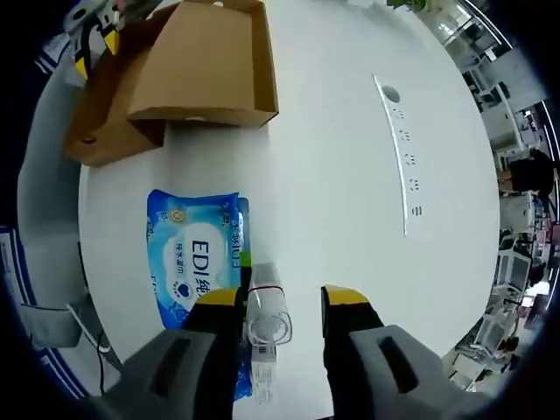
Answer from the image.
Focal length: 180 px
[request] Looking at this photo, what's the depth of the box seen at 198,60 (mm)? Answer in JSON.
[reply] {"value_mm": 162}
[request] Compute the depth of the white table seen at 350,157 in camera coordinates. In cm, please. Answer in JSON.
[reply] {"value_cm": 23.2}
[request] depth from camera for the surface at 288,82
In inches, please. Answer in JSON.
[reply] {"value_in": 9.0}
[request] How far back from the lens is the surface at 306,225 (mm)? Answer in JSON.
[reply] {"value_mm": 222}
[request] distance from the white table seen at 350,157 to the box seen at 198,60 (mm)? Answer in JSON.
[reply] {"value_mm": 243}
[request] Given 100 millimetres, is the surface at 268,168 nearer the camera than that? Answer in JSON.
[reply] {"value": false}
